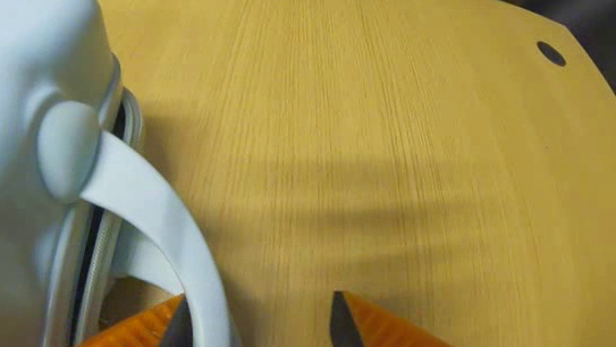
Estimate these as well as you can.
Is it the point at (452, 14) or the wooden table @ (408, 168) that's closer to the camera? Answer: The wooden table @ (408, 168) sits closer.
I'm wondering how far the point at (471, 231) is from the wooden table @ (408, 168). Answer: Just about 74mm.
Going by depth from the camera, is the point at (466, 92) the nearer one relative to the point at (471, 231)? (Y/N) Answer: N
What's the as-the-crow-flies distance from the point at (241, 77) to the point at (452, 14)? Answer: Looks like 311mm.
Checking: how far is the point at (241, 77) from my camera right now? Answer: 281mm from the camera.
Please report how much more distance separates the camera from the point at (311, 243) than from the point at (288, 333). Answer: 32mm farther.
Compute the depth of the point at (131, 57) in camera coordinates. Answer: I'd estimate 270mm.
